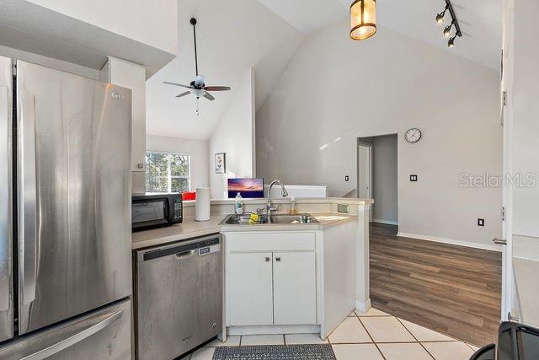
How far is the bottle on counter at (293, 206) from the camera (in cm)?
244.9
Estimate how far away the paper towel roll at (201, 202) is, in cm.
208.8
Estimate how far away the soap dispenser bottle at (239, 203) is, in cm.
235.4
